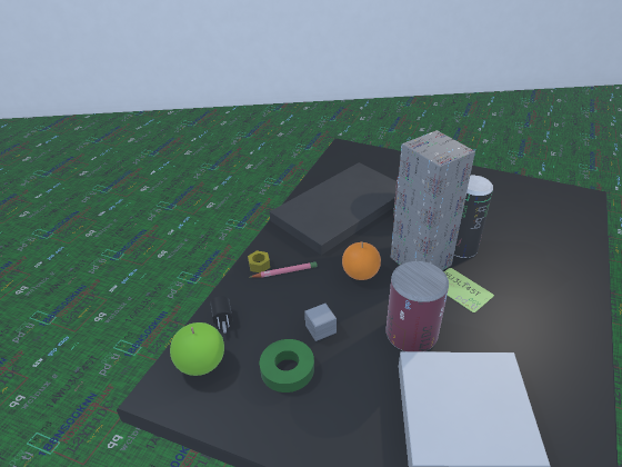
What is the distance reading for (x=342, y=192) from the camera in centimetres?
94.9

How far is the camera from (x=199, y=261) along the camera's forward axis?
2.165 meters

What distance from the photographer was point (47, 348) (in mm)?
1835

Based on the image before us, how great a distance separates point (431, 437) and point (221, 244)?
178.4 centimetres

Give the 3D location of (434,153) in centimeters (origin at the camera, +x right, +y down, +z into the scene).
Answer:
(16.8, -10.8, 68.0)

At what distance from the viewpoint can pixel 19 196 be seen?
2574 mm

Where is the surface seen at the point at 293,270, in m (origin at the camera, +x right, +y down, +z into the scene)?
(-0.027, 0.060, 0.816)

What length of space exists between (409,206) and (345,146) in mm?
422

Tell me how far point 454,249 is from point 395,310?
0.666ft

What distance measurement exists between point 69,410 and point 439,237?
55.64 inches

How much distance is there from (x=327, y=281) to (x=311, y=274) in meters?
0.031

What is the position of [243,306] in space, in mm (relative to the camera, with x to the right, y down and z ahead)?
(-100, 109, 764)

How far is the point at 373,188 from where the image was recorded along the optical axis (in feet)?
3.145

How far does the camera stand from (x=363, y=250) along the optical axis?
771 mm

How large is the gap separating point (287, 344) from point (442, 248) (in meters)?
0.282

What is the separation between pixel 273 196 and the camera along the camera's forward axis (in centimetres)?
252.7

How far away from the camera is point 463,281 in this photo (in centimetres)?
78.9

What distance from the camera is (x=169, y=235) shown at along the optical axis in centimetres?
230.9
